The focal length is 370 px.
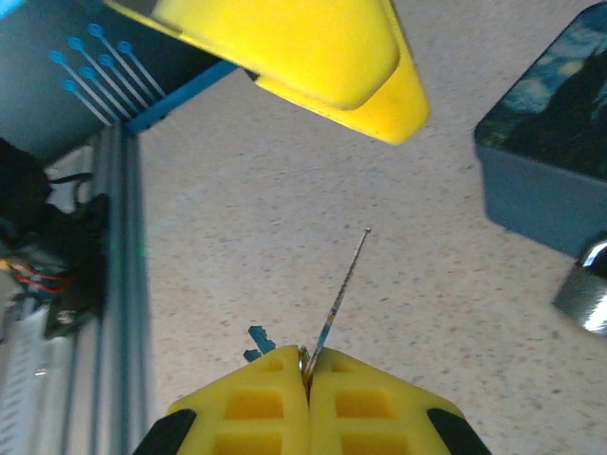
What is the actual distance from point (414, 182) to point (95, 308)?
0.321 m

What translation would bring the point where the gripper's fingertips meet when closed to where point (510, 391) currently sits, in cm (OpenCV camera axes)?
(10.6, 4.9, 9.9)

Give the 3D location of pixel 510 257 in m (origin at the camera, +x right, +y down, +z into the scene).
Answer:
(0.129, 0.016, 0.232)

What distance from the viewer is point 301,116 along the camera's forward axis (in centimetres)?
42.0

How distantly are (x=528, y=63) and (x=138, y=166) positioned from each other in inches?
18.68

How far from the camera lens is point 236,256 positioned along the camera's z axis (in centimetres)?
33.3

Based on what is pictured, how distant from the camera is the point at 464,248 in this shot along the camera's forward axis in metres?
0.248

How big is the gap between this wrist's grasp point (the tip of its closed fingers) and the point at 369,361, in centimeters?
15.1

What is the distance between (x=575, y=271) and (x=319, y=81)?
0.190 meters

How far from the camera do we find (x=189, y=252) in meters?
0.364

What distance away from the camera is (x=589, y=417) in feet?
0.569

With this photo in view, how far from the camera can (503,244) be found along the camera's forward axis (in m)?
0.239

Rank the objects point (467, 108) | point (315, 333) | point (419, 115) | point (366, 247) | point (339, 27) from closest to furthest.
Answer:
point (339, 27)
point (419, 115)
point (315, 333)
point (366, 247)
point (467, 108)

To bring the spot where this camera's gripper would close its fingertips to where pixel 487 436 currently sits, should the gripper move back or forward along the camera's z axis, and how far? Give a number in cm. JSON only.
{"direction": "forward", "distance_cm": 9.2}

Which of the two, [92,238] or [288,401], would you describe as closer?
[288,401]

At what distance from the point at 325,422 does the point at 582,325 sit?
0.199 meters

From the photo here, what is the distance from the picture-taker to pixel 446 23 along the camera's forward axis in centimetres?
41.0

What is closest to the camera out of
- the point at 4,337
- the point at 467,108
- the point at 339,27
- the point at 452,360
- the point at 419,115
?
the point at 339,27

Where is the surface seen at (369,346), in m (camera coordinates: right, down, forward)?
(0.041, 0.074, 0.237)

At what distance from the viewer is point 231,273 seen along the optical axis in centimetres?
32.3

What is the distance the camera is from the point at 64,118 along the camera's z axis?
62.1cm

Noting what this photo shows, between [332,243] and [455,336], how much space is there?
11.6 centimetres

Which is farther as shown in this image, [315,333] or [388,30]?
[315,333]

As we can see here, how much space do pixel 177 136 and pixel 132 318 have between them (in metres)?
0.279

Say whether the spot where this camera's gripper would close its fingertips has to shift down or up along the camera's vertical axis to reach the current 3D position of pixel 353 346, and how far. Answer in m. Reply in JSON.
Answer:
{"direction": "down", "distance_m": 0.040}

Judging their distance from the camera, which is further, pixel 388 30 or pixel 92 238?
pixel 92 238

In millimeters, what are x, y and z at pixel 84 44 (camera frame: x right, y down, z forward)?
(-337, -288, 563)
